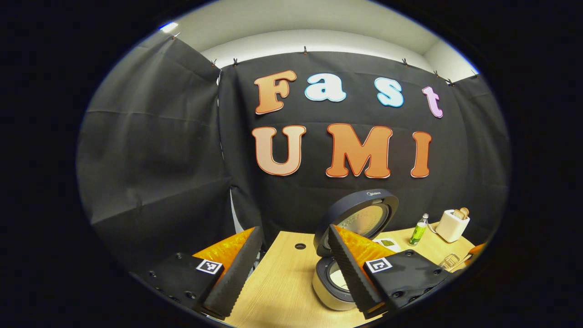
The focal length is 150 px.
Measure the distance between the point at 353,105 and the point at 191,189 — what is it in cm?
101.0

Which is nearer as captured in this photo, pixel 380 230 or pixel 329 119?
pixel 380 230

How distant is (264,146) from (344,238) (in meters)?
0.816

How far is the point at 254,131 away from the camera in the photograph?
87.3 cm

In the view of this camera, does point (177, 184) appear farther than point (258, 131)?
No

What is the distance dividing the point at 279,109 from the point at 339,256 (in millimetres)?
858

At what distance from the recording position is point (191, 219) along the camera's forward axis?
57.1 cm

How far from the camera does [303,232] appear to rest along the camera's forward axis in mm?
892

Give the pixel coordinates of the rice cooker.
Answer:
(330, 285)

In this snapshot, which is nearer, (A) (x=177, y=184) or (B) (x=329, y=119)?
(A) (x=177, y=184)

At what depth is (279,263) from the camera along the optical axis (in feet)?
1.657

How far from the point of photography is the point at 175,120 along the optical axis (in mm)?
522

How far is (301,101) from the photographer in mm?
770

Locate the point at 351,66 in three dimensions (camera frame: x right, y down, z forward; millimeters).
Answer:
(382, -735, 667)

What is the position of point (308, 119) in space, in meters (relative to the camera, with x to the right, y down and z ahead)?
(0.089, -0.300, 0.770)

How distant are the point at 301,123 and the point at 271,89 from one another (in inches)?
13.31

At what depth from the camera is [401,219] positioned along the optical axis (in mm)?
687

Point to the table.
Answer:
(278, 291)

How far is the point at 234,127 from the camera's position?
0.900 metres
